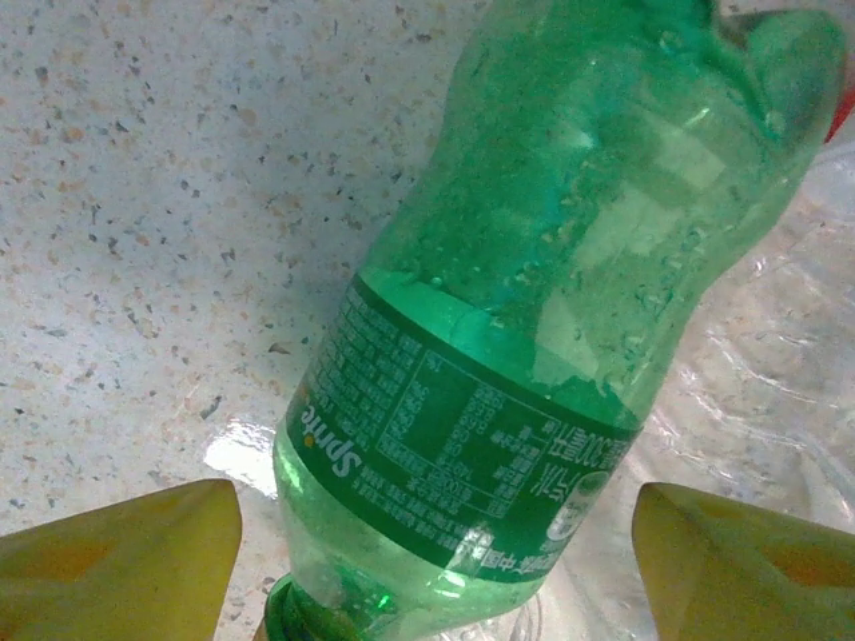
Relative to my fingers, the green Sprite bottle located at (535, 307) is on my right.
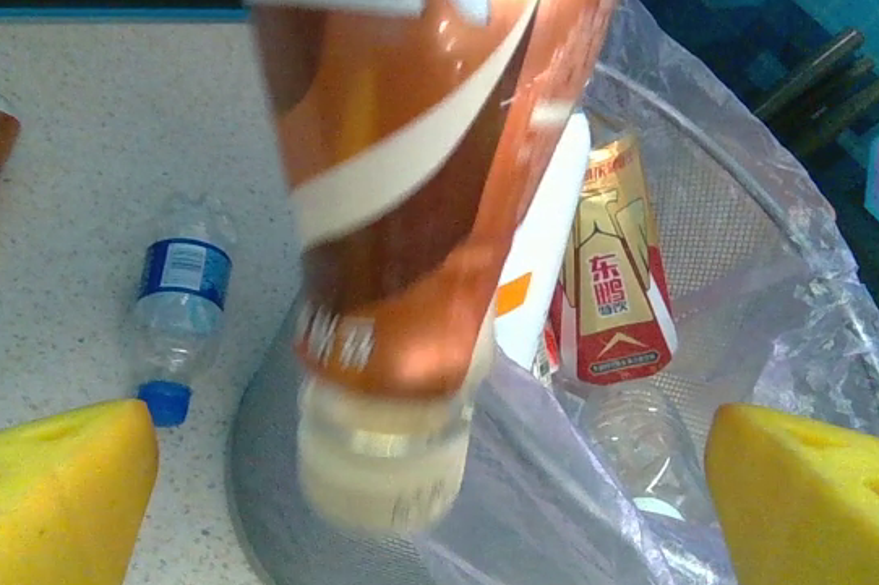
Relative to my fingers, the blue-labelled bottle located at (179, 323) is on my left.
